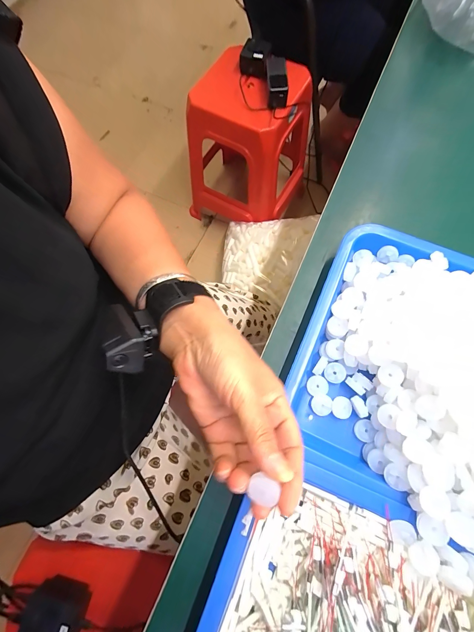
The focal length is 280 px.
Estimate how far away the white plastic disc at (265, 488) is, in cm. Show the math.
Endpoints: (248, 484), (280, 496)
Actual size ~ 2.2 cm
Size in pixels = sqrt((280 - 248)**2 + (496 - 484)**2) = 34 px
Distance from the camera = focal length * actual size / size in pixels = 280 * 2.2 / 34 = 18.1 cm
